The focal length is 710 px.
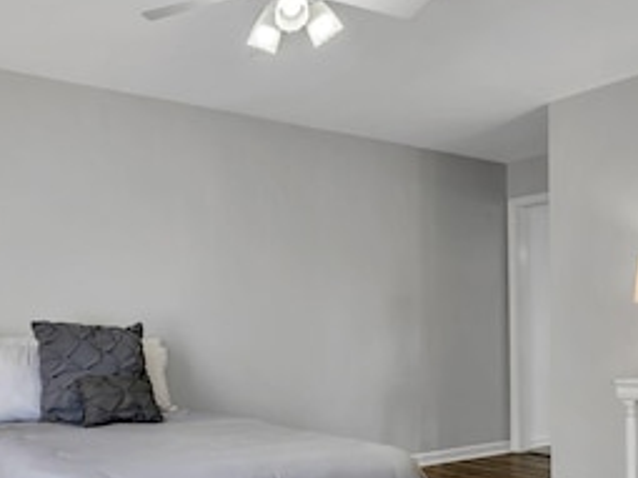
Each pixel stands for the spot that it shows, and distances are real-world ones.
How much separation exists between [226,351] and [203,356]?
6.9 inches

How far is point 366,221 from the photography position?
534 centimetres

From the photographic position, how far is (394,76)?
424 centimetres

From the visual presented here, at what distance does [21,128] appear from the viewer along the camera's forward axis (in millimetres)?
3553

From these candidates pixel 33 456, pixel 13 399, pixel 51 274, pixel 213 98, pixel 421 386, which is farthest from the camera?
pixel 421 386

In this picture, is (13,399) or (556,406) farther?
(556,406)

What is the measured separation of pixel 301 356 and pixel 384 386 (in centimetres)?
80

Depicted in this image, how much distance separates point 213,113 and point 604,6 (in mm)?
2017

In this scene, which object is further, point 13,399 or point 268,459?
point 13,399

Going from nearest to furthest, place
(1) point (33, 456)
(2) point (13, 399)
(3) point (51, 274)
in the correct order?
(1) point (33, 456)
(2) point (13, 399)
(3) point (51, 274)

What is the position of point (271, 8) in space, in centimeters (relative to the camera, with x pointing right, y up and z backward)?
(-19, 78, -262)

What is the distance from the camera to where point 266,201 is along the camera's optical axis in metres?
4.73

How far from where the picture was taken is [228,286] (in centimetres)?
444

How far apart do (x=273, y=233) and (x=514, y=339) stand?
246 cm

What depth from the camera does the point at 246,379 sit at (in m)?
4.46

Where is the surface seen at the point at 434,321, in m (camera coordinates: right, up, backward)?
(0.79, -0.65, -5.69)

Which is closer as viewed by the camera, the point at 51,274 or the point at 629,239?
the point at 51,274

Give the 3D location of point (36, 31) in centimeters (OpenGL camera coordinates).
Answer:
(-128, 94, -316)

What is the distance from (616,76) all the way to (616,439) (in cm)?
199

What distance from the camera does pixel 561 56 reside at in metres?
4.17

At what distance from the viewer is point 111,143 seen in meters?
3.93

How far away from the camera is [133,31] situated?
328 centimetres

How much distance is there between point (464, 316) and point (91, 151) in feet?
10.8
